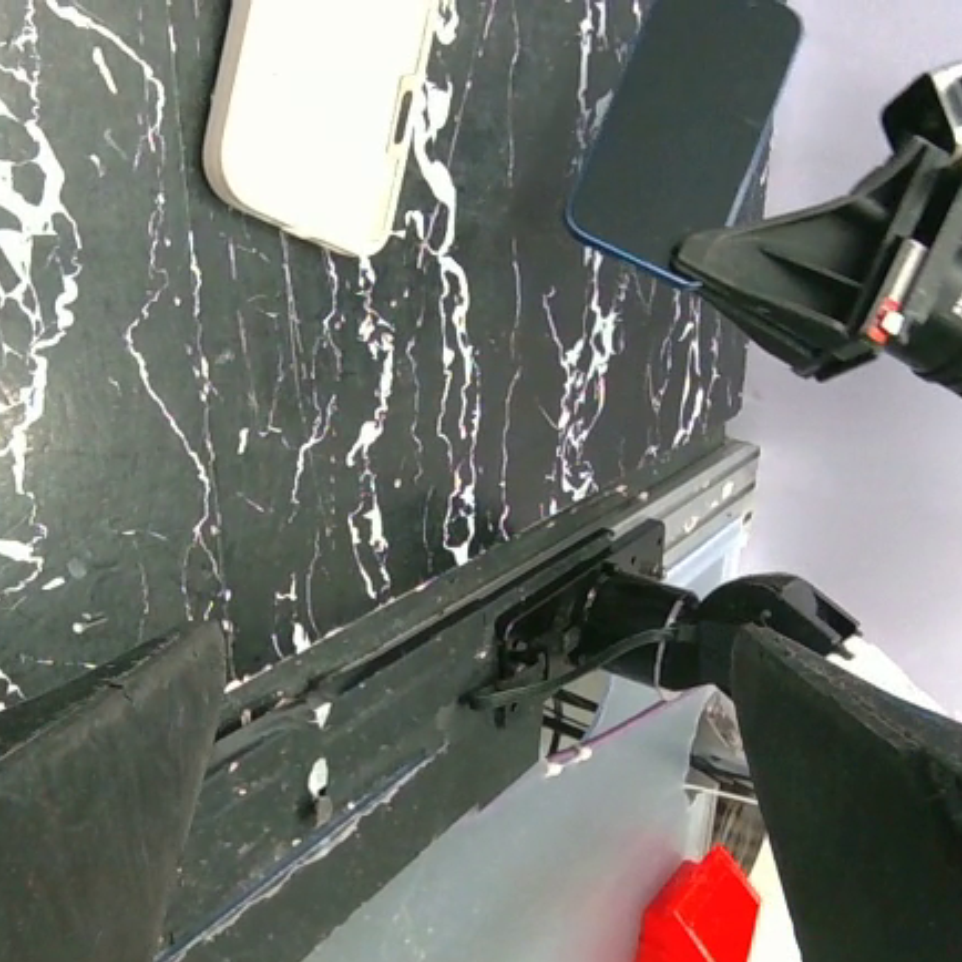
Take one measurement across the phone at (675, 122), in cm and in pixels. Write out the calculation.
True size ≈ 6.9 cm
Edges: (614, 96), (761, 158)
Apparent size = √((761 − 614)² + (158 − 96)²) = 160 px
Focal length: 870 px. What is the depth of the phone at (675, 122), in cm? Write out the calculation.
Distance = focal length × true size ÷ apparent size = 870 × 6.9 ÷ 160 = 37.5 cm
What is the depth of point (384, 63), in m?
0.300
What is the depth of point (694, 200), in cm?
37.3
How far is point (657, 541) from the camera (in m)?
0.605
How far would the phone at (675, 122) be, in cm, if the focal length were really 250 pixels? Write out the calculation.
Distance = focal length × true size ÷ apparent size = 250 × 6.9 ÷ 160 = 10.8 cm
